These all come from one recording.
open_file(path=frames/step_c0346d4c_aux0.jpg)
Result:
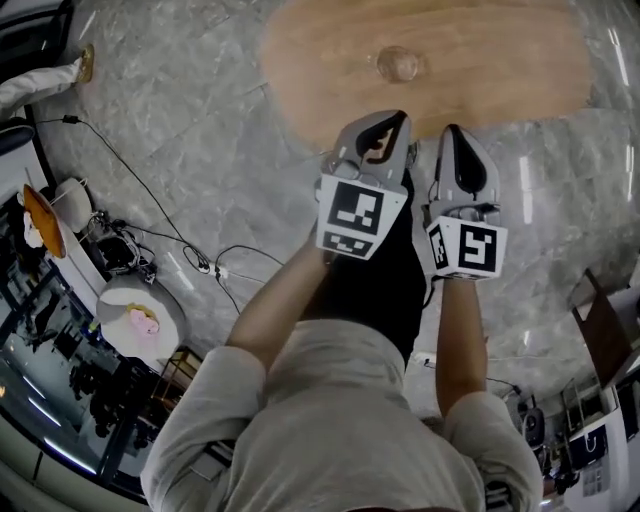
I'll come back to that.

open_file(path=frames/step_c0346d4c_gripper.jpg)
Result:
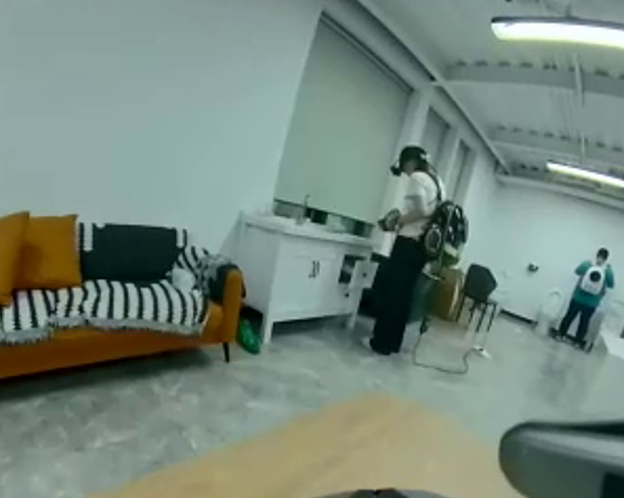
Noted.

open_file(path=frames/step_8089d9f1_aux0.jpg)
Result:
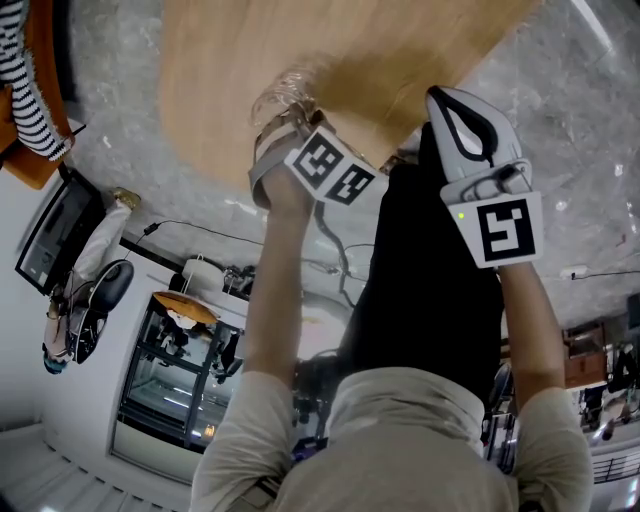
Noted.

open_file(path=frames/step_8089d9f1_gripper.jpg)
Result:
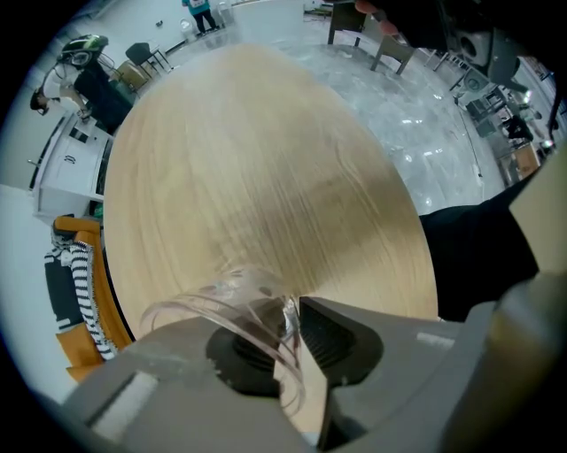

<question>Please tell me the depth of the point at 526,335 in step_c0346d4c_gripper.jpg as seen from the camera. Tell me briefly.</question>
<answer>Roughly 12.6 feet from the viewpoint.</answer>
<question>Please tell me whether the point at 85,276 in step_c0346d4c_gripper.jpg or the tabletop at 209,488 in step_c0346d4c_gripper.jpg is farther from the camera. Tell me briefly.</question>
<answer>The point at 85,276 in step_c0346d4c_gripper.jpg.</answer>
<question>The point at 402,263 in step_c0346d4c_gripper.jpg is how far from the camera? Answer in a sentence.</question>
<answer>I'd estimate 7.2 feet.</answer>
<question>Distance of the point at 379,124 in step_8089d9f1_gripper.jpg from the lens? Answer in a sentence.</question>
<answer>It's roughly 2.0 feet from the lens.</answer>
